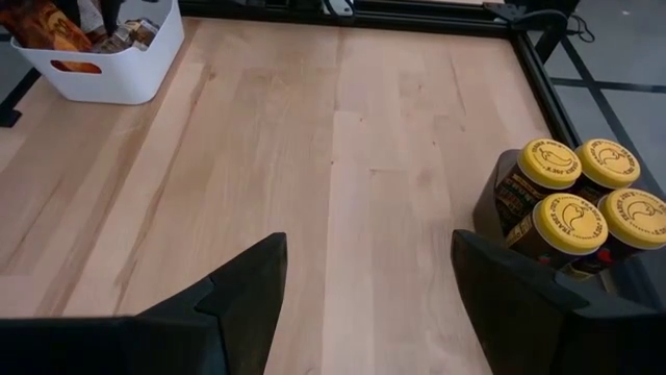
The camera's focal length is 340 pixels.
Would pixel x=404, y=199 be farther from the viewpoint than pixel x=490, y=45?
no

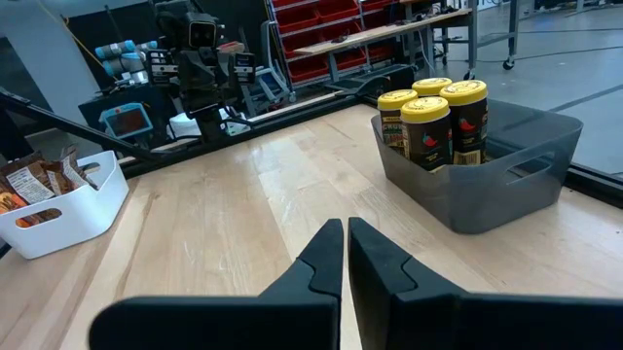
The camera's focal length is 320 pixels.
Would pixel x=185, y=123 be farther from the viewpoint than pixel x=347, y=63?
no

